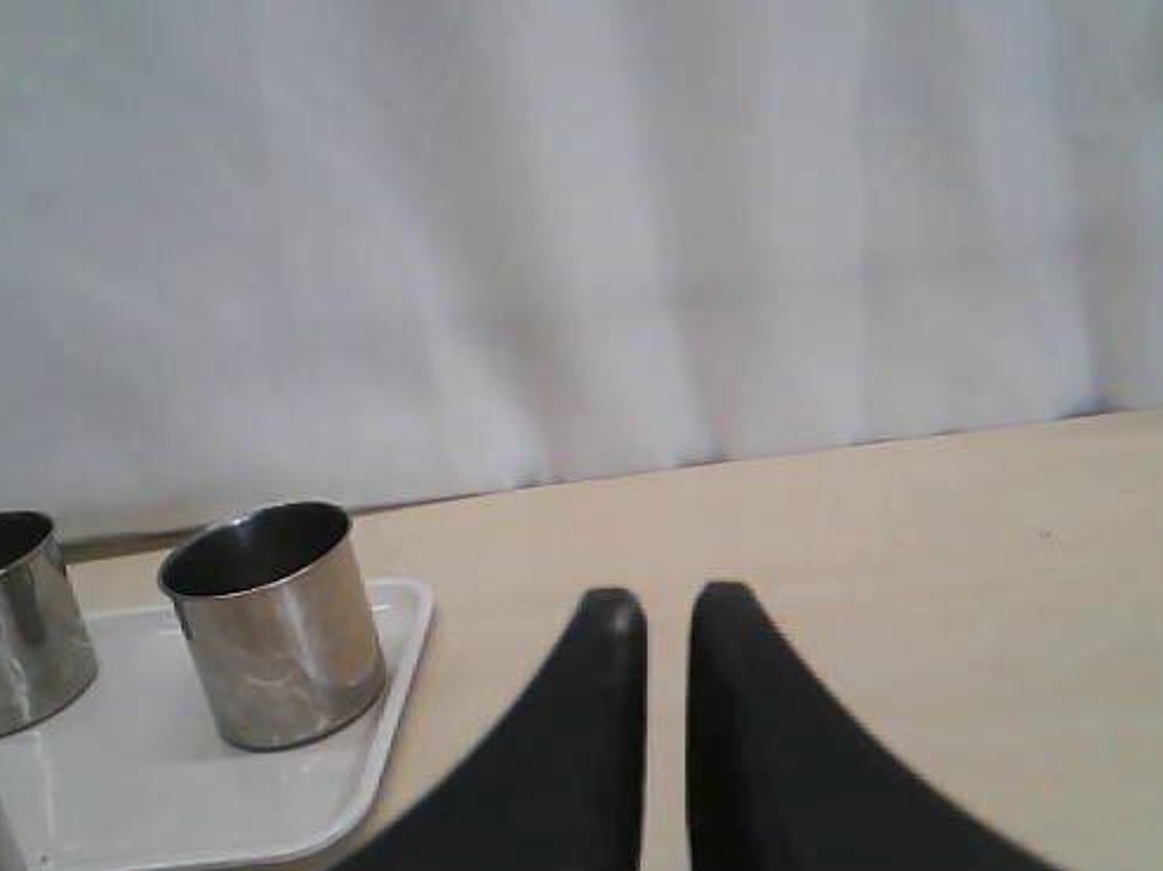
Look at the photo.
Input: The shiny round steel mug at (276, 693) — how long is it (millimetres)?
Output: 110 millimetres
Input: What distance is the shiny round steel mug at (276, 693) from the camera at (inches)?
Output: 20 inches
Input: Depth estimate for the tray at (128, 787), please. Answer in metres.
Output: 0.50 metres
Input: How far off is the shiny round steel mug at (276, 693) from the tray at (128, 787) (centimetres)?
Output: 7 centimetres
